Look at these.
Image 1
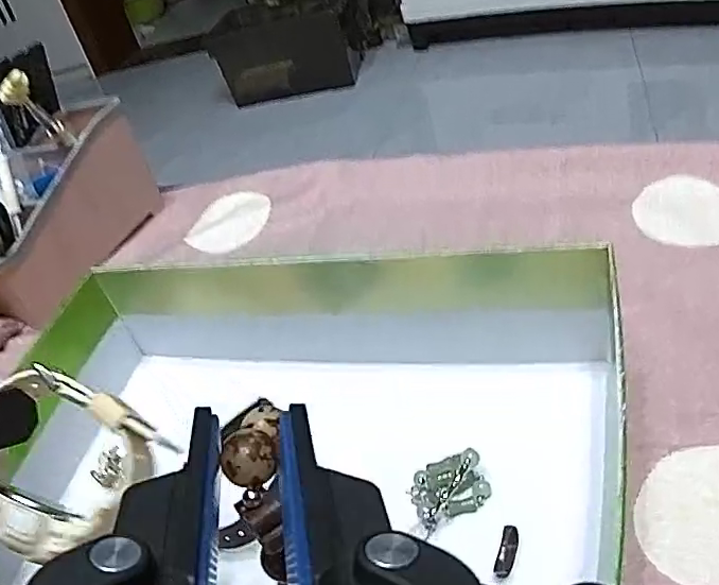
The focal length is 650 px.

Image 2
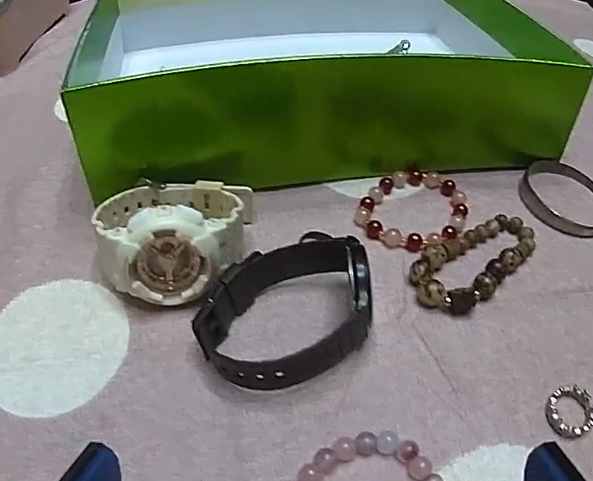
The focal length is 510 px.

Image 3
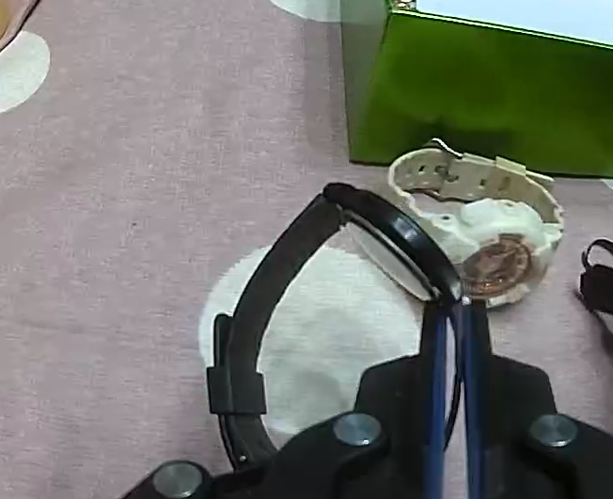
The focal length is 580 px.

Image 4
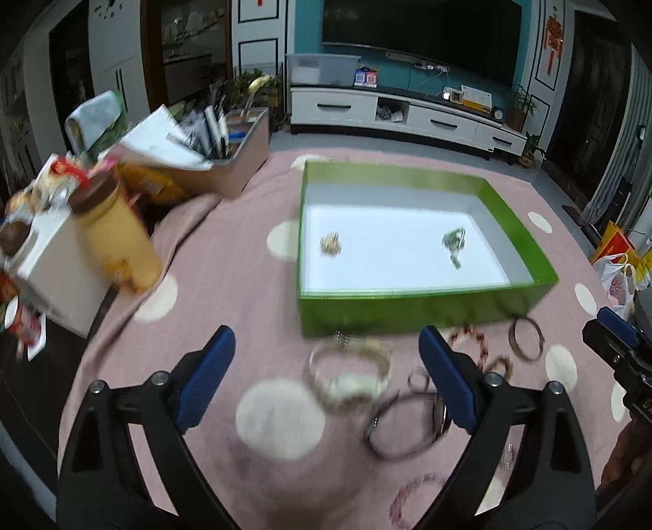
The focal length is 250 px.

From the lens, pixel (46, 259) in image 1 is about 44 cm away.
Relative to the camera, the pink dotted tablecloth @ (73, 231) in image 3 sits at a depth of 20 cm.
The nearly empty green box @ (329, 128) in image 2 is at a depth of 24 cm.
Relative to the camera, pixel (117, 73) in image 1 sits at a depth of 250 cm.
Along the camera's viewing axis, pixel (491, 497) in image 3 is 7 cm out.
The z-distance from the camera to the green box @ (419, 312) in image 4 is 19 cm.
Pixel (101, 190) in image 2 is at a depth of 23 cm.
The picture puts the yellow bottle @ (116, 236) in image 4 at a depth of 18 cm.
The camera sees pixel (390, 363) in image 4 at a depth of 18 cm.
